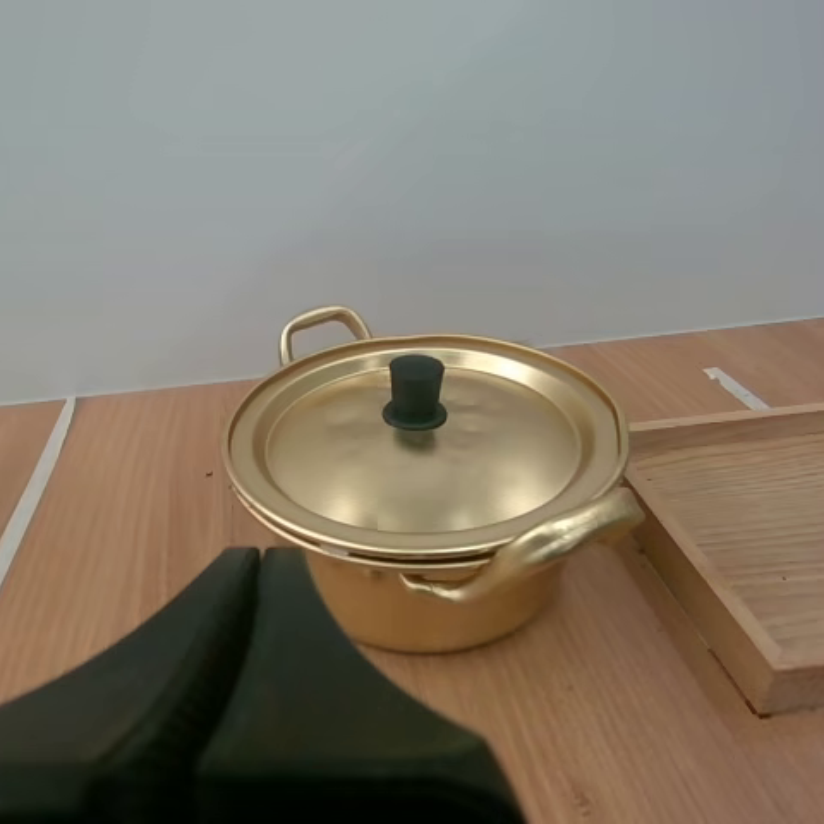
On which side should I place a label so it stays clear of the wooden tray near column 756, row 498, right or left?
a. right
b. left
b.
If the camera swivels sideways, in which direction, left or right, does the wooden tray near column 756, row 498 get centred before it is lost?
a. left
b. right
b.
